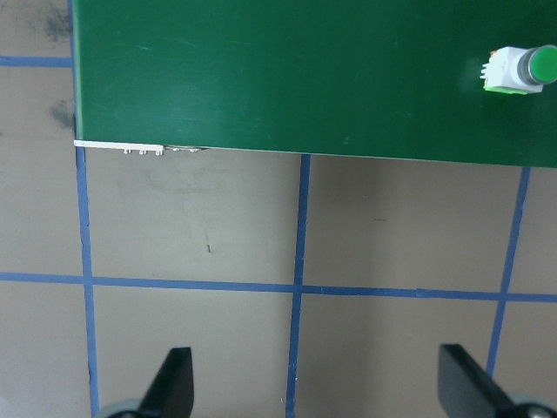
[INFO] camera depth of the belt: No belt visible
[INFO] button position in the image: (518, 70)
